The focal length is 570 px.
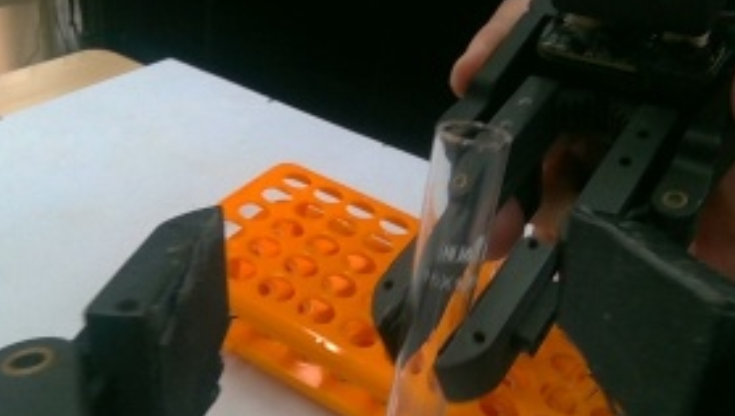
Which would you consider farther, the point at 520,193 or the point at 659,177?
the point at 520,193

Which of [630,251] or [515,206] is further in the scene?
[515,206]

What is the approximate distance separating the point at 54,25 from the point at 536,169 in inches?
72.79

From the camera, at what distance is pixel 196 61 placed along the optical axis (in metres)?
1.421

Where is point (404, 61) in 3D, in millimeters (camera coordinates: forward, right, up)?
(1117, 69, 279)

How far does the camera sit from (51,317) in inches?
11.22

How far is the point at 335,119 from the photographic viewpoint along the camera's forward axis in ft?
4.127

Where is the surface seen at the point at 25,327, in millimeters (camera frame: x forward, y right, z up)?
(276, -173, -61)

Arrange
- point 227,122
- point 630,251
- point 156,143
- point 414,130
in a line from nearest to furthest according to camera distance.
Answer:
point 630,251 → point 156,143 → point 227,122 → point 414,130

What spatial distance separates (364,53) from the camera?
1.157 m

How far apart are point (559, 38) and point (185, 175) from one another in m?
0.315

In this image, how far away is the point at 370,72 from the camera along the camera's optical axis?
3.828 feet

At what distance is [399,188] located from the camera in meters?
0.461

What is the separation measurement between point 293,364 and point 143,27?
1.350 m

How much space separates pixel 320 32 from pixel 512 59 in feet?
3.553

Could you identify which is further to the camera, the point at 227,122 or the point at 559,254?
the point at 227,122

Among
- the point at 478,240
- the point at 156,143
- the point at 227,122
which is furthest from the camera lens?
the point at 227,122

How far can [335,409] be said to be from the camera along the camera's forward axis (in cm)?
26.0

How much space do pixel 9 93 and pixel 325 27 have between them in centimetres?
77.0

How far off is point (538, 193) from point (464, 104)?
39mm

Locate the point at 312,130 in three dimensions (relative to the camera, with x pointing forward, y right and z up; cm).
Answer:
(51.5, -5.0, 6.9)

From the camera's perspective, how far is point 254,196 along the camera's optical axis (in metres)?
0.327

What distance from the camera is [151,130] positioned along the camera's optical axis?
1.511 ft
